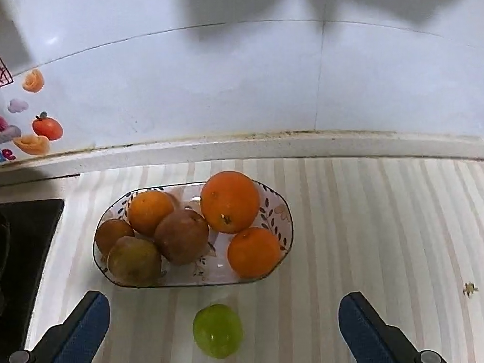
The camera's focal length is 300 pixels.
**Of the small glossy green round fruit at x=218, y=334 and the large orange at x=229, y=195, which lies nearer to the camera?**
The small glossy green round fruit.

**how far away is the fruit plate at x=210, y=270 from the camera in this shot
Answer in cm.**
Approximately 39 centimetres.

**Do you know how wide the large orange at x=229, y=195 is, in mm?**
Approximately 72 millimetres.

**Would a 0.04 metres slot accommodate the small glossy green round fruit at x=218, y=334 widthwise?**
No.

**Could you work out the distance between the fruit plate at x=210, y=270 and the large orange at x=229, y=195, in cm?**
Approximately 10 centimetres.

